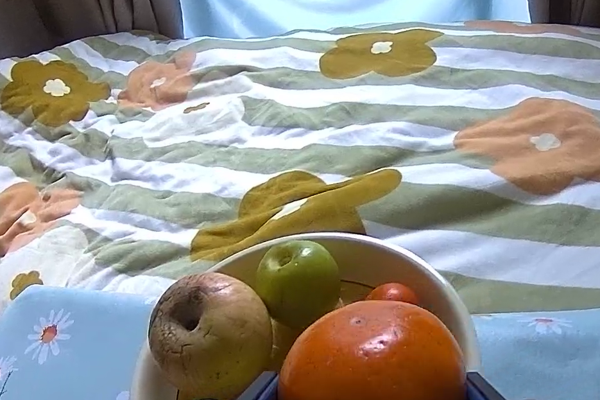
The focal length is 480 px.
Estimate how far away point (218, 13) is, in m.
1.42
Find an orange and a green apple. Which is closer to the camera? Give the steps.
Orange: pixel (373, 378), depth: about 11.5 cm
Green apple: pixel (298, 274), depth: about 27.6 cm
Comparison: 11.5 < 27.6
Answer: orange
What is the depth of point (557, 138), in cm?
70.8
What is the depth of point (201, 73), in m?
1.06
